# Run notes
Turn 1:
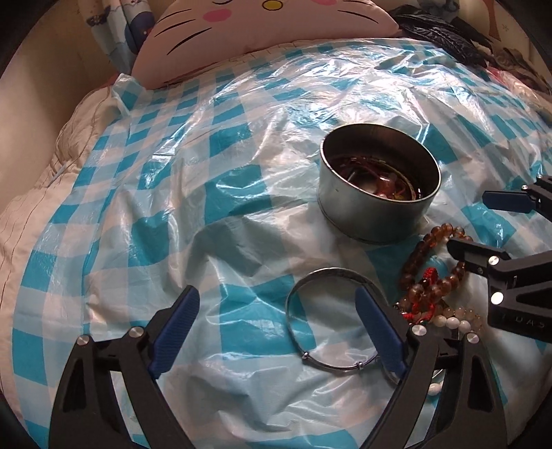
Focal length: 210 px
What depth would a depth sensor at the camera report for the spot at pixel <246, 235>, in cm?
15.9 cm from the camera.

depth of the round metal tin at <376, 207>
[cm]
It's roughly 12.1 cm from the lens.

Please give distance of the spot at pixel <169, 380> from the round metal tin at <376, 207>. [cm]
~17.6 cm

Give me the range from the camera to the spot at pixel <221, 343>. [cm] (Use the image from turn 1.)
Depth: 11.2 cm.

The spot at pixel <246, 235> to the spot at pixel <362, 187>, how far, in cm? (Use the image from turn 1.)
The distance is about 10.5 cm.

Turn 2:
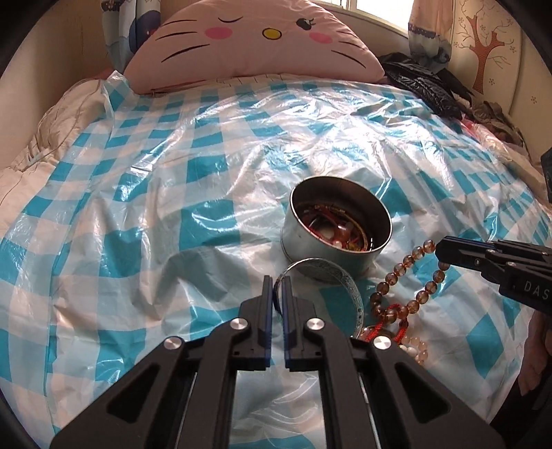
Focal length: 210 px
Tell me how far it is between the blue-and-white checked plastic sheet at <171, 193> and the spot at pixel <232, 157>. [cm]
Straight line: 9.4 cm.

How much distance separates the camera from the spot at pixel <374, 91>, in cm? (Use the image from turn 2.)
About 62.8 cm from the camera.

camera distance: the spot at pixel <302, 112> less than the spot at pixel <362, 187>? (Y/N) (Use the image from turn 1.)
N

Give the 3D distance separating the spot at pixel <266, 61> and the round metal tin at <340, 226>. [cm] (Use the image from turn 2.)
The distance is about 74.6 cm.

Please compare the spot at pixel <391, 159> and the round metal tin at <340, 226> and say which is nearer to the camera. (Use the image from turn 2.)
That's the round metal tin at <340, 226>.

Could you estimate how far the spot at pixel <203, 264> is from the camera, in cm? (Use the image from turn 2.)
Roughly 17.1 cm.

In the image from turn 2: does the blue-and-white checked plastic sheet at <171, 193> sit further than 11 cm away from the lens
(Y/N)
Y

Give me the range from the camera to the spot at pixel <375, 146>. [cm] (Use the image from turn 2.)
Its depth is about 31.3 cm.

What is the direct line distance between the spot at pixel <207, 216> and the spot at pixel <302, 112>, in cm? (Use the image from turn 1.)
Just about 19.2 cm.

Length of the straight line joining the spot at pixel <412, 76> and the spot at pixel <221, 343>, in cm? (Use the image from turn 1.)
Approximately 61.4 cm.

